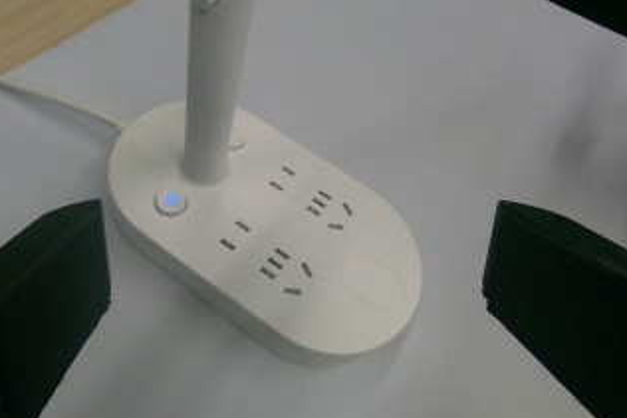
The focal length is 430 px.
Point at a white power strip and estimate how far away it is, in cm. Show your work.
Pixel: (282, 242)
Opposite edges: (120, 136), (404, 325)
Span in pixels = √((404 - 120)² + (325 - 136)²) = 341 px
True span ≈ 17.3 cm
Distance from the camera = focal length · true span / span in pixels = 430 · 17.3 / 341 = 21.8 cm
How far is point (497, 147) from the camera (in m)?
0.32
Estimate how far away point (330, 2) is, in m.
0.38
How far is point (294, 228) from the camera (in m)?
0.22
